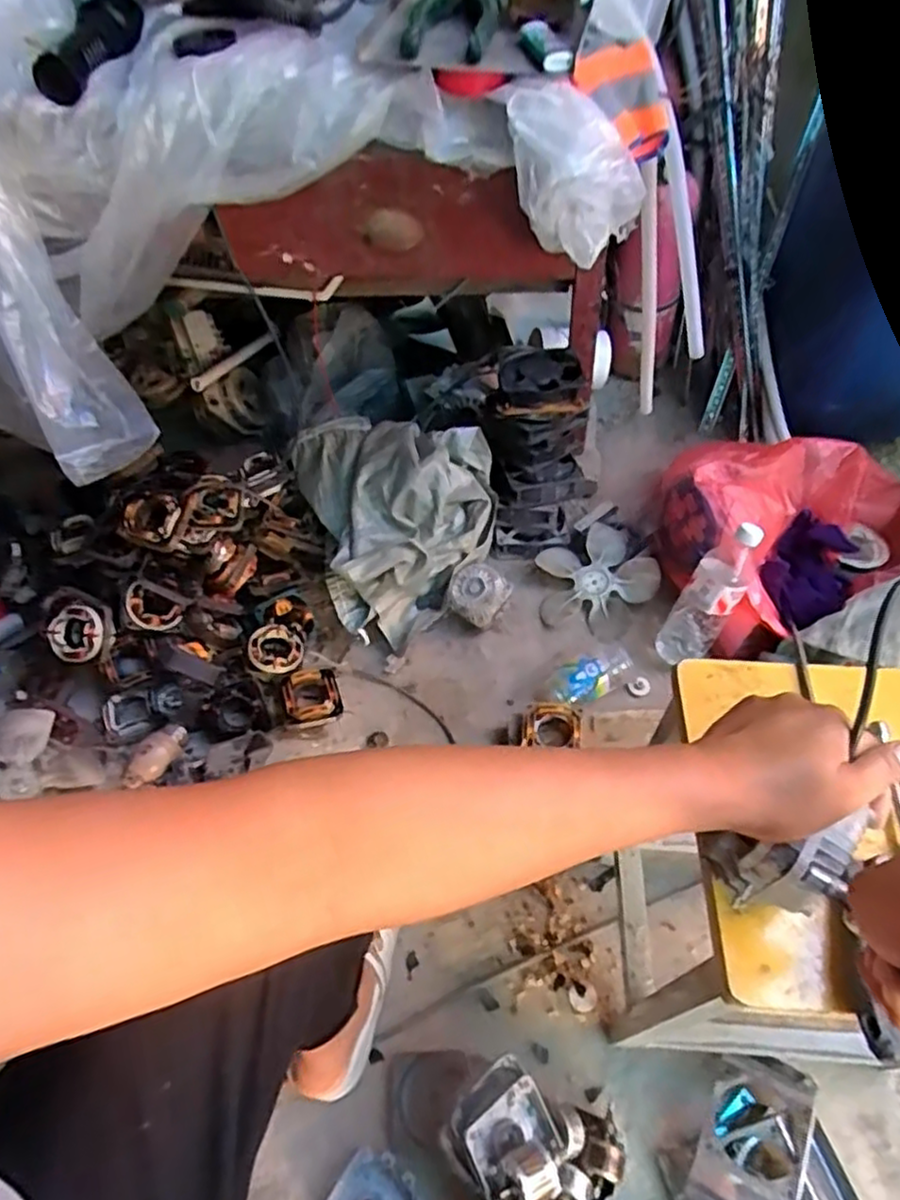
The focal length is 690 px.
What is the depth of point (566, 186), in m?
0.507
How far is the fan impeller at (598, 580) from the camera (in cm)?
110.3
